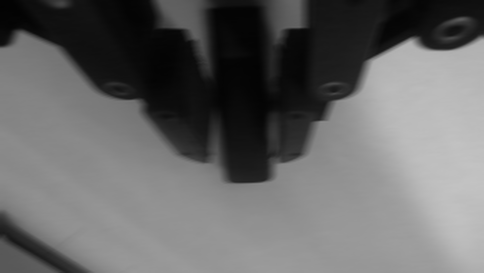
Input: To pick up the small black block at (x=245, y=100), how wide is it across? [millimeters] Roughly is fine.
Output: Approximately 15 mm.
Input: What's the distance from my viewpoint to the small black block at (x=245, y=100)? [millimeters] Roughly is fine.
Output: Around 92 mm.
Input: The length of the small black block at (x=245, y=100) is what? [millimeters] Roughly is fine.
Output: Estimated 56 mm.
